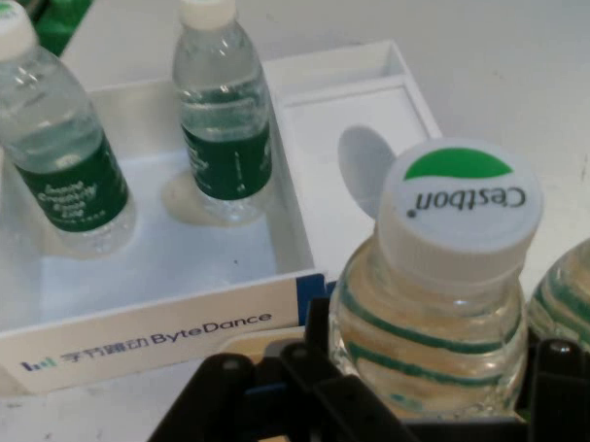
The distance between the lens and the white box at column 132, row 321 is 33.3 cm.
As for the surface at column 206, row 206 and the tray bottle at column 581, row 292, the farther away is the surface at column 206, row 206.
As far as I can tell, the surface at column 193, row 344 is 37.0 cm from the camera.
Weighing the surface at column 103, row 179 against the surface at column 556, row 29 for camera distance, the nearer is the surface at column 103, row 179.
The camera sees the surface at column 21, row 312 at a depth of 38.1 cm.
